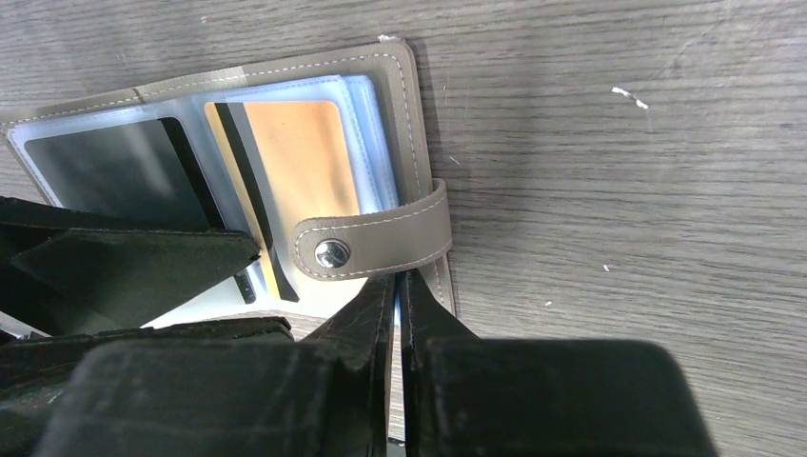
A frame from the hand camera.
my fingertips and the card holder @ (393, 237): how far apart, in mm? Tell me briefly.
My estimate: 36 mm.
